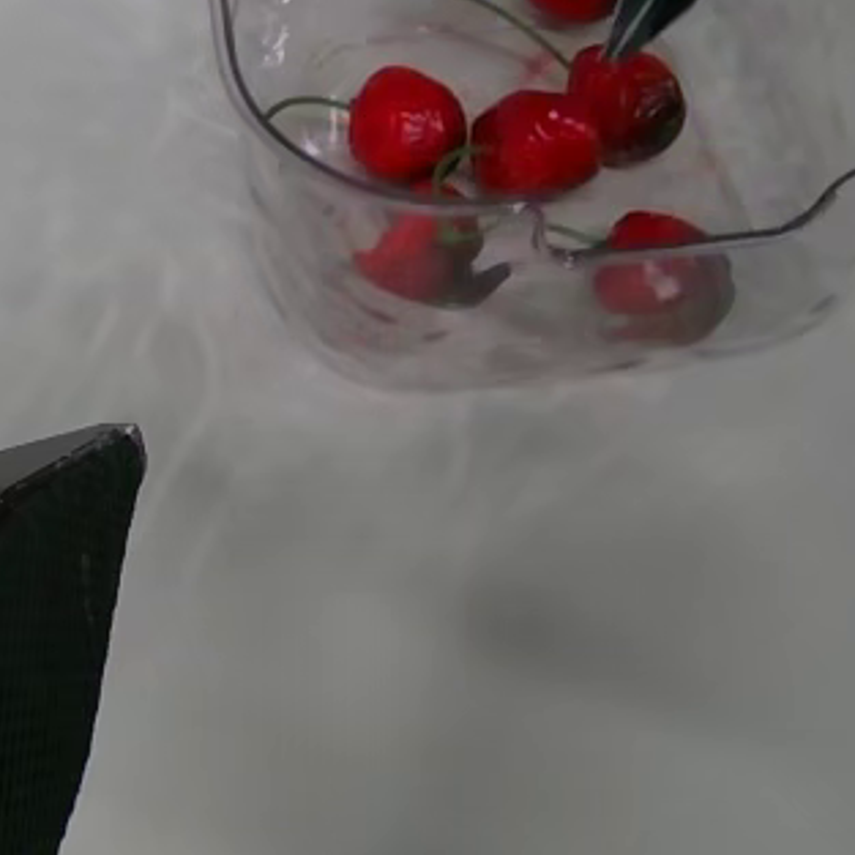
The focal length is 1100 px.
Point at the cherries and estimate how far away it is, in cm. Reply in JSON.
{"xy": [539, 140], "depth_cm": 26.7}
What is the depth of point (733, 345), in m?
0.256
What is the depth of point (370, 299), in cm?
25.3
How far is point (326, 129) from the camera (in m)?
0.283
